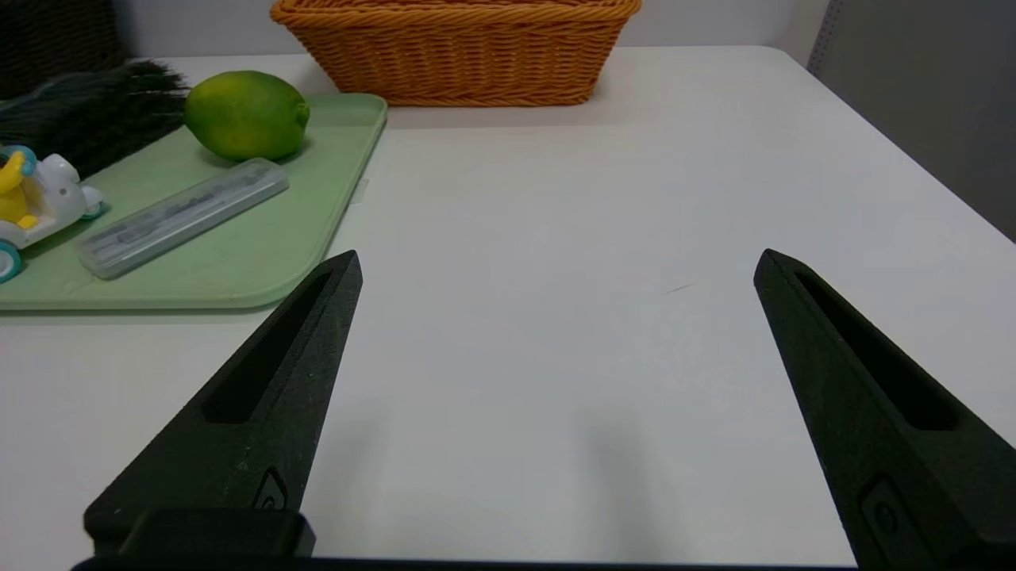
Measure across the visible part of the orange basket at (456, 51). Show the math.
Physical size ≈ 24.7 cm
Edges: (309, 53), (610, 53)
Apparent size = 610 − 309 = 301 px
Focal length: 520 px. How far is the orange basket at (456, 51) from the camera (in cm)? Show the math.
Depth = focal length × physical size ÷ apparent size = 520 × 24.7 ÷ 301 = 42.7 cm
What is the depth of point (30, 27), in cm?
43.1
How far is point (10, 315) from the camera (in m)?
0.267
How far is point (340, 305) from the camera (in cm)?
10.5
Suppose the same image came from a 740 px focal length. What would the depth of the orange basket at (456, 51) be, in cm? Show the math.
Depth = focal length × physical size ÷ apparent size = 740 × 24.7 ÷ 301 = 60.7 cm
